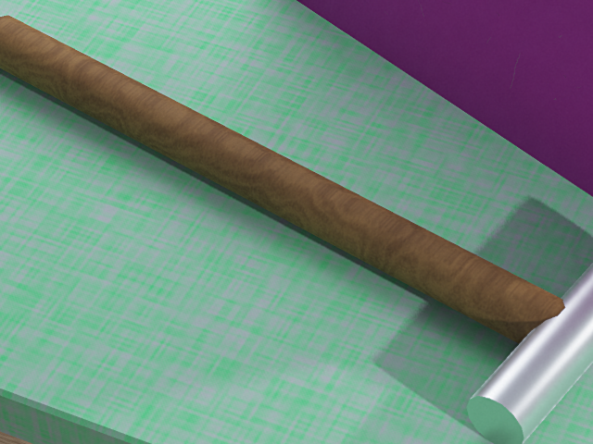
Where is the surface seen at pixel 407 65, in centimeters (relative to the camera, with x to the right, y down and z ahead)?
(5.2, -7.4, 93.2)

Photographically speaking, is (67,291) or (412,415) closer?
(412,415)

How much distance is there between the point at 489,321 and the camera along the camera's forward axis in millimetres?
807

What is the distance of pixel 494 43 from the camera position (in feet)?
2.856

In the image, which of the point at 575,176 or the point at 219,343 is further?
the point at 575,176

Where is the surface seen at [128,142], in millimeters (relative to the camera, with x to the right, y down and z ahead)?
(-78, -37, 909)

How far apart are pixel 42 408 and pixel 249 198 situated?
0.136m

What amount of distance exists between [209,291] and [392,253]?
0.264ft

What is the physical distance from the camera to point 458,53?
0.896 meters

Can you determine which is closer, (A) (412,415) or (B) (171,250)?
(A) (412,415)

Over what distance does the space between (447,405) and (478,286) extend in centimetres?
5.1

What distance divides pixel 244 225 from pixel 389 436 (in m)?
0.134

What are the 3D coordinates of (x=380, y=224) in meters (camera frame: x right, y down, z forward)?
(0.035, 0.001, 0.831)

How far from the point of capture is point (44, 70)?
0.916 meters

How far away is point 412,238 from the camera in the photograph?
32.48 inches

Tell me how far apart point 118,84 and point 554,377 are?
0.834 feet

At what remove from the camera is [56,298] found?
84.2 centimetres

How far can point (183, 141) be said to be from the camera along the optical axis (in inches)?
34.54

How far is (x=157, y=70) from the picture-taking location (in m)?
0.944

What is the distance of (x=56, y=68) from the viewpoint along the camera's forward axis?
35.90 inches

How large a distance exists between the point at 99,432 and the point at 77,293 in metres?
0.075
